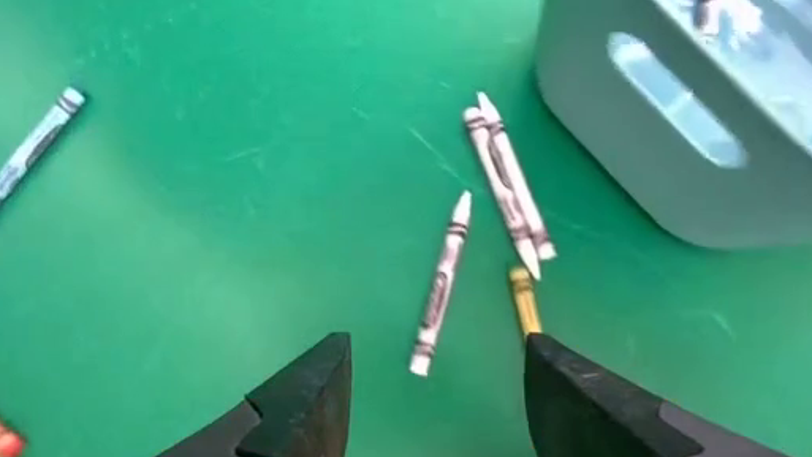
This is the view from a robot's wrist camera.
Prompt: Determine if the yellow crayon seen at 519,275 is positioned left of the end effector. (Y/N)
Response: N.

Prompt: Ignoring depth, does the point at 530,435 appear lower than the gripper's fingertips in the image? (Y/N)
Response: Y.

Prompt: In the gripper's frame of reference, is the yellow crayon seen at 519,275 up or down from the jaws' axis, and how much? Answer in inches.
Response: 1.2 down

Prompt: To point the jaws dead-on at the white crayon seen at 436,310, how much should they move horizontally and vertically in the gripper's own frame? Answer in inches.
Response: 0.3 right / 1.9 down

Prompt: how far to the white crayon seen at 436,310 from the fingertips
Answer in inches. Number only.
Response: 5.6

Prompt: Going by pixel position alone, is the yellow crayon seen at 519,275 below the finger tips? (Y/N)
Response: N.

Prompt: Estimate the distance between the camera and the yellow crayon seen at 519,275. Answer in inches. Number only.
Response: 9.8

